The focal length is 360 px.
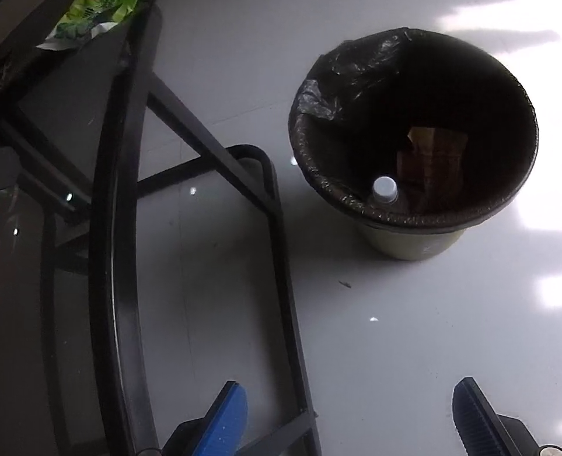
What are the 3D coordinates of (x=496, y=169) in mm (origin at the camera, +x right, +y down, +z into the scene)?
(256, -81, 378)

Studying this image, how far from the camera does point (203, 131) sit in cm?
41.3

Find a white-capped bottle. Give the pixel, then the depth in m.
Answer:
[384,187], 0.430 m

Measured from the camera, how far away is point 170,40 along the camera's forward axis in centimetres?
101.4

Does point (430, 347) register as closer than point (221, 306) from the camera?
Yes

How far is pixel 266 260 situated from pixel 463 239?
356mm

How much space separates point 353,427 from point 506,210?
0.48 m

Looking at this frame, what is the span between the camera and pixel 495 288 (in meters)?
0.52

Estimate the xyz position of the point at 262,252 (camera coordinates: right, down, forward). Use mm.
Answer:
(-34, 45, 673)

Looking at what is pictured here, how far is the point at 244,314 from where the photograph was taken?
0.65m

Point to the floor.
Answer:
(410, 318)

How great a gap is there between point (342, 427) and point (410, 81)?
55.2 cm

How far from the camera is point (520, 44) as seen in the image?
0.66 metres

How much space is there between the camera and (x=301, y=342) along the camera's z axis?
596 mm

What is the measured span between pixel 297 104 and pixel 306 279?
33.0cm

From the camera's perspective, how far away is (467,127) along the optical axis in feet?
1.45

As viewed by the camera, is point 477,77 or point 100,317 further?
point 477,77

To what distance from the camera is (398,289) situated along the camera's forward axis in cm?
57.4

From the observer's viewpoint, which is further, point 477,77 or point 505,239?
point 505,239
